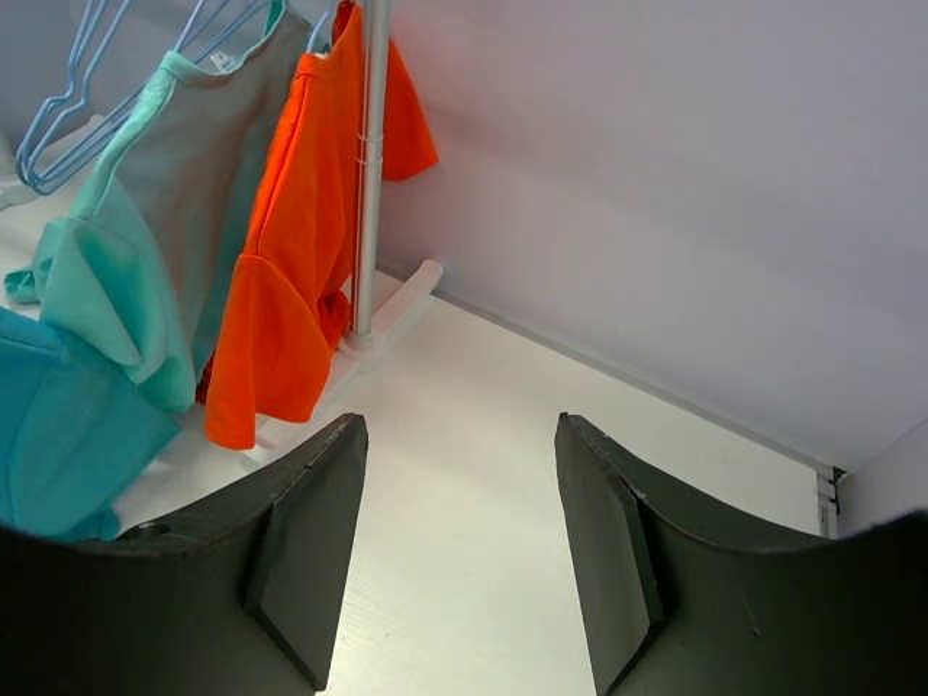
For the fingertips to be even with the orange garment seen at (292, 277), the arm must advance 21.4 centimetres.
From the hand's current position, the orange garment seen at (292, 277) is to the left.
